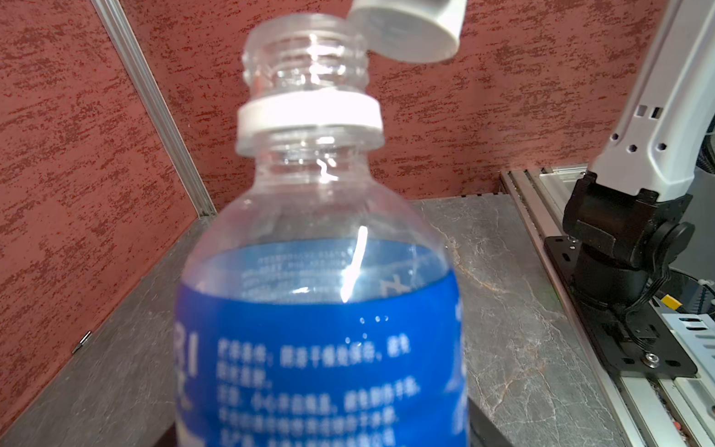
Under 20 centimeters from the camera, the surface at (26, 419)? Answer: no
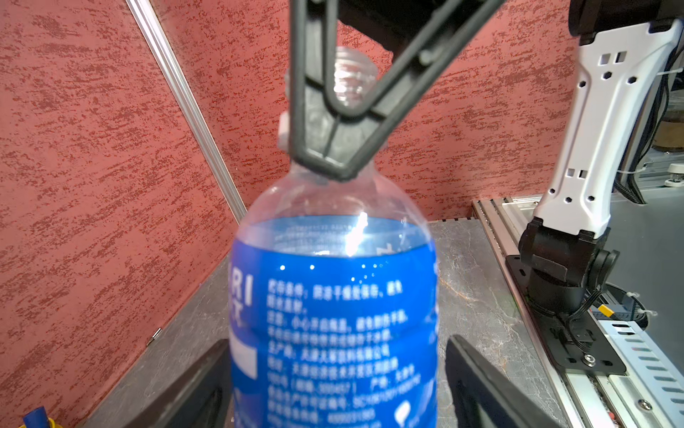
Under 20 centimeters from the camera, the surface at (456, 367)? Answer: yes
